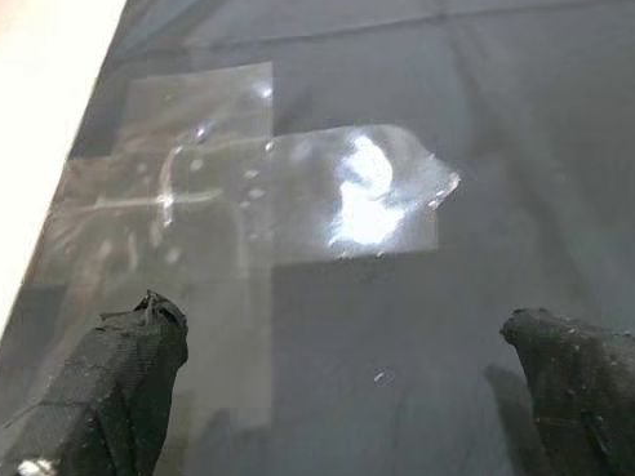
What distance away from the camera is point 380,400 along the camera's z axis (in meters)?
0.13

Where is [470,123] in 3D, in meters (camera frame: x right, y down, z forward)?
(0.055, -0.041, 0.191)

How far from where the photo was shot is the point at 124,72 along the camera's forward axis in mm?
241

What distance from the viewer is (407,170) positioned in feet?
0.59

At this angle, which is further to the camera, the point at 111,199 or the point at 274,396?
the point at 111,199

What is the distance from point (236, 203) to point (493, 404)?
102 mm

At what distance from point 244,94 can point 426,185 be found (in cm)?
9.0

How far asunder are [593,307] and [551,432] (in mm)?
65

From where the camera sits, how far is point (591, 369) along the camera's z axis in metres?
0.08

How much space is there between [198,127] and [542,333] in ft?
0.52

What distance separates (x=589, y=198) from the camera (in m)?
0.16

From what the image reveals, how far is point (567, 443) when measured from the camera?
0.08m

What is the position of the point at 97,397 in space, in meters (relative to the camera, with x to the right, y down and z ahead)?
(-0.028, 0.021, 0.067)

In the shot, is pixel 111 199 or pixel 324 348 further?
pixel 111 199

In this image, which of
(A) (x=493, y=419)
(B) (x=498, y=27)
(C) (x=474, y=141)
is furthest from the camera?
(B) (x=498, y=27)

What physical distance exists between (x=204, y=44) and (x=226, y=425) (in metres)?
0.18

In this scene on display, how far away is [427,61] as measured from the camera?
218 millimetres

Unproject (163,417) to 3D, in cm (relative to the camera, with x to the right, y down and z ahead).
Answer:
(-2.6, 3.1, 8.8)

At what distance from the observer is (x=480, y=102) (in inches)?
7.78

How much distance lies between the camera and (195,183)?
186 millimetres

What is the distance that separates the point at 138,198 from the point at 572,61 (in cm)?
17.2

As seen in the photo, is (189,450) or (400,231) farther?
(400,231)

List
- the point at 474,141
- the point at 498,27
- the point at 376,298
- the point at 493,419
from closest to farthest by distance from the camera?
the point at 493,419
the point at 376,298
the point at 474,141
the point at 498,27
